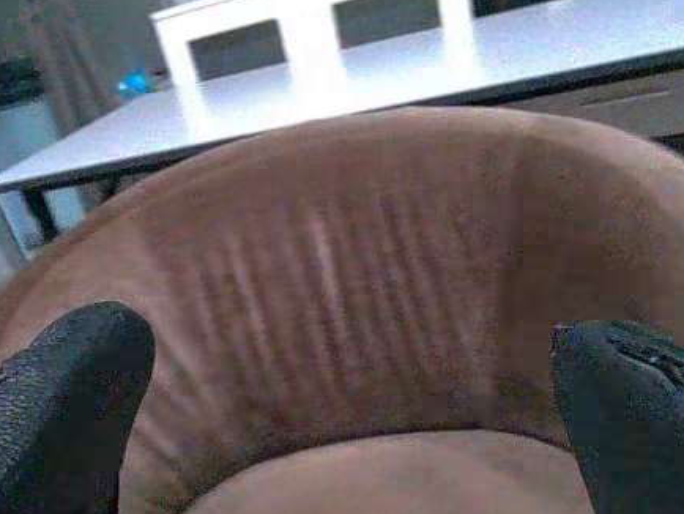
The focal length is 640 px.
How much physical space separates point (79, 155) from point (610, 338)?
1106mm

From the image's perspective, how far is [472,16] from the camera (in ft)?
4.79

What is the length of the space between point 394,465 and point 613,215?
1.161 feet

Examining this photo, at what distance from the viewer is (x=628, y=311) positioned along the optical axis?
23.71 inches

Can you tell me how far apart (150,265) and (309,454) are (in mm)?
301

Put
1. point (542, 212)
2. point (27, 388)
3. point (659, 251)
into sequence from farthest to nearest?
point (542, 212) → point (659, 251) → point (27, 388)

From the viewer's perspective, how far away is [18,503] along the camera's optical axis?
0.194 feet

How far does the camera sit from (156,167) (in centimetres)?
96.7

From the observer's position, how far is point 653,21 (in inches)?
38.05

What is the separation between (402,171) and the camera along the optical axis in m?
0.75

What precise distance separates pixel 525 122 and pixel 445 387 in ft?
1.03

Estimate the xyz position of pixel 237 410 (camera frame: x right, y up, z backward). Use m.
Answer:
(-0.127, -0.186, -0.764)

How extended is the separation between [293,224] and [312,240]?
0.03 meters

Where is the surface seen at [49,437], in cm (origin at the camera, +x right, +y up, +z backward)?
(-3.1, -1.9, -6.5)

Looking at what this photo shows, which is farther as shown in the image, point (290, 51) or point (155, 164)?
point (290, 51)

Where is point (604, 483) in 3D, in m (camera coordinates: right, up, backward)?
(0.035, -0.030, -0.086)

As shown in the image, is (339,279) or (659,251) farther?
(339,279)

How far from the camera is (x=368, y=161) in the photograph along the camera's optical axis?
2.512 ft

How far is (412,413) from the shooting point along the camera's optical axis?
0.77m

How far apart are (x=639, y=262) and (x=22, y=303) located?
2.050ft

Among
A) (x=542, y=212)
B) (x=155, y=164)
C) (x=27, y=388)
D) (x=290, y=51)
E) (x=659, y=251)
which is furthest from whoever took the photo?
(x=290, y=51)

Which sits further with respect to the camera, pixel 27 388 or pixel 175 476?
pixel 175 476

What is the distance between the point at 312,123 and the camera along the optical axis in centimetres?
83.4
